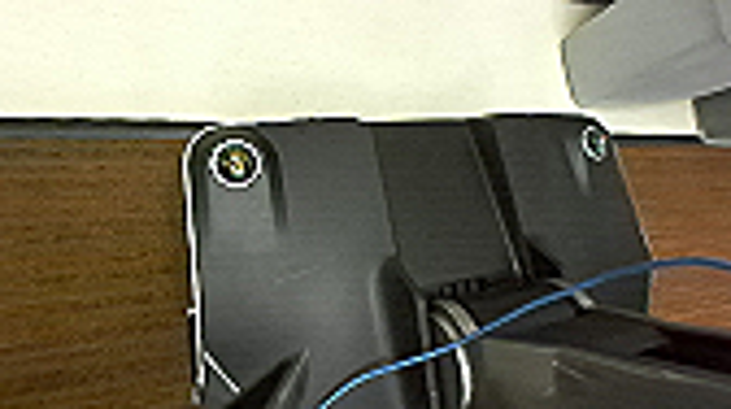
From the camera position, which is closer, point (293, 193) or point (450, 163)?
point (293, 193)

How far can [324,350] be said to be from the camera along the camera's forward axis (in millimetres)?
423

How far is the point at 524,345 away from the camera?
0.338 metres

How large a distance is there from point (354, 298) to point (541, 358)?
19.9cm

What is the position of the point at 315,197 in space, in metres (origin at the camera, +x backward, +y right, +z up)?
(-0.469, -0.059, 0.008)

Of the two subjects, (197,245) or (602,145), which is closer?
(197,245)

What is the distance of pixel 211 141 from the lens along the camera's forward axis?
442mm

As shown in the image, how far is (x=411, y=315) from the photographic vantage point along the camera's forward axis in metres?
0.424

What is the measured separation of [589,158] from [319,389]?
51.7cm

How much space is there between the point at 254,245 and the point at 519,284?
30.9 cm

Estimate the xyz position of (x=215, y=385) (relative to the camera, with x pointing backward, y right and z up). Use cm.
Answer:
(-39.8, -15.0, -18.1)

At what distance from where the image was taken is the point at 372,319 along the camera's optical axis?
443mm

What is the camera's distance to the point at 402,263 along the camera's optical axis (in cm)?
50.5

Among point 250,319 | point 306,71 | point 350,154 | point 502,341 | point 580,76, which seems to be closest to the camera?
point 502,341

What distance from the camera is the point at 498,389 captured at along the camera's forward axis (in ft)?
1.134

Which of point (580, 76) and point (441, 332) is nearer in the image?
point (441, 332)

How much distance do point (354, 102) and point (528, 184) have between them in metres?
0.410

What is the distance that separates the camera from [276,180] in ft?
1.506

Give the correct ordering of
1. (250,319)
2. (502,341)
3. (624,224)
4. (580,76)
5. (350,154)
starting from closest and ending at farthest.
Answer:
(502,341), (250,319), (350,154), (624,224), (580,76)

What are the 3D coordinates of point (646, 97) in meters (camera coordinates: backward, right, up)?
(-0.934, 0.664, 0.254)

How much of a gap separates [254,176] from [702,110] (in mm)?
1292

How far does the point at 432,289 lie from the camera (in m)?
0.503

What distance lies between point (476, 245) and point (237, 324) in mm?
322
